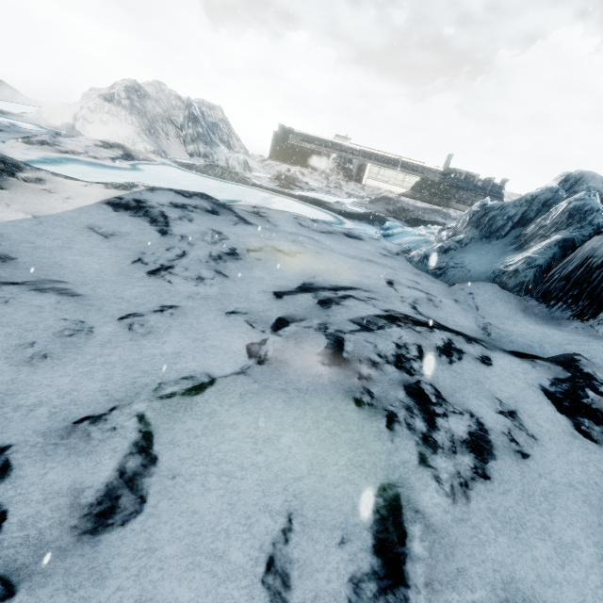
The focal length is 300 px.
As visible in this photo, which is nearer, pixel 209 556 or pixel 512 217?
pixel 209 556

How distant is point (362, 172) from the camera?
1652 inches

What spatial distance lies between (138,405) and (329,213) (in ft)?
63.3

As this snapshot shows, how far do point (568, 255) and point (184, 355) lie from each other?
36.0 ft

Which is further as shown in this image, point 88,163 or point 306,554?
point 88,163

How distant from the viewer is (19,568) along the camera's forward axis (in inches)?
79.9

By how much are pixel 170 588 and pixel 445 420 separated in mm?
3511

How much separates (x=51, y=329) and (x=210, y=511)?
3317 millimetres

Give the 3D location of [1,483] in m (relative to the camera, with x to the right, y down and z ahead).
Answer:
(-2.37, 1.44, 2.38)

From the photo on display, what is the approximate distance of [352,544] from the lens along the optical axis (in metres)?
2.67

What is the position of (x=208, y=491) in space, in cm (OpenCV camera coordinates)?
(-87, 178, 283)

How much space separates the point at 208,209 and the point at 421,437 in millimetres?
10353

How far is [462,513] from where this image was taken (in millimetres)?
3105

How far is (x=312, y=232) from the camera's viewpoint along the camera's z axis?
44.8 ft

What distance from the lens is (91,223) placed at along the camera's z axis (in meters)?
8.07

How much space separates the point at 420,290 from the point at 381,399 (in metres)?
6.13

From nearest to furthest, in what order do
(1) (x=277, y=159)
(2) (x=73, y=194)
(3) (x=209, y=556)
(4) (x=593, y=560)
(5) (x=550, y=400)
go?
1. (3) (x=209, y=556)
2. (4) (x=593, y=560)
3. (5) (x=550, y=400)
4. (2) (x=73, y=194)
5. (1) (x=277, y=159)

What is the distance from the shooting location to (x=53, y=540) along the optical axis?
7.24 feet

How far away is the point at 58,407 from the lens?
314 cm

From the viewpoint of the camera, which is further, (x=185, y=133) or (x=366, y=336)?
(x=185, y=133)

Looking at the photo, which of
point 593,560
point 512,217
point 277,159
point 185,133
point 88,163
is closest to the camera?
point 593,560

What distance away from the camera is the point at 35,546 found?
2145 mm

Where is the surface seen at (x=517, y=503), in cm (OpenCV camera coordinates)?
(244, 228, 340)
